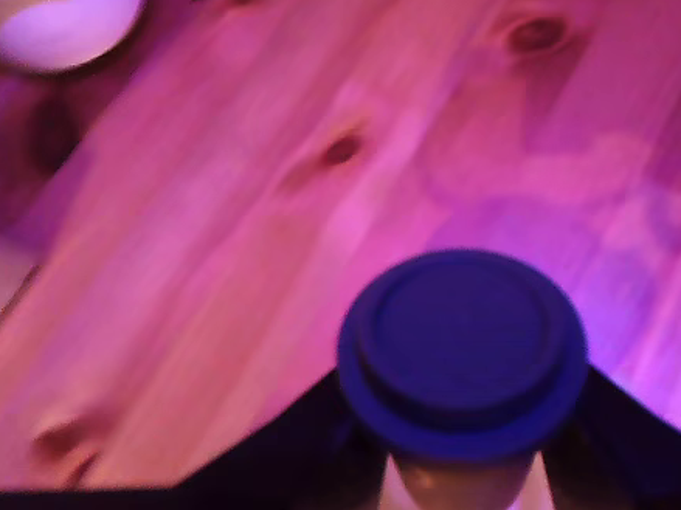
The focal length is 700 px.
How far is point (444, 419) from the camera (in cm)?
8.0
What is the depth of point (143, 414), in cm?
27.4
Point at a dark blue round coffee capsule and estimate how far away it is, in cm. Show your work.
Location: (463, 368)
Edges: (338, 355), (585, 355)
Size in pixels = 585 - 338 = 247 px
Actual size: about 3.1 cm
Distance = focal length * actual size / size in pixels = 700 * 3.1 / 247 = 8.8 cm
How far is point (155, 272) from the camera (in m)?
0.295
